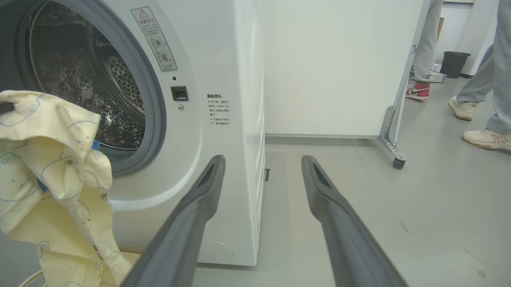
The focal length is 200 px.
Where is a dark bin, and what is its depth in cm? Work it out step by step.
Position in the image: (455, 64)
Endpoints: (451, 77), (457, 52)
Size in the image = √((457 - 451)² + (77 - 52)²) = 26 px
Real size ≈ 27.8 cm
Depth = focal length × real size / size in the image = 200 × 27.8 / 26 = 213.8 cm
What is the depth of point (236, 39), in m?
0.240
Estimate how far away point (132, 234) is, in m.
0.469
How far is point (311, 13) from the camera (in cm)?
72.5
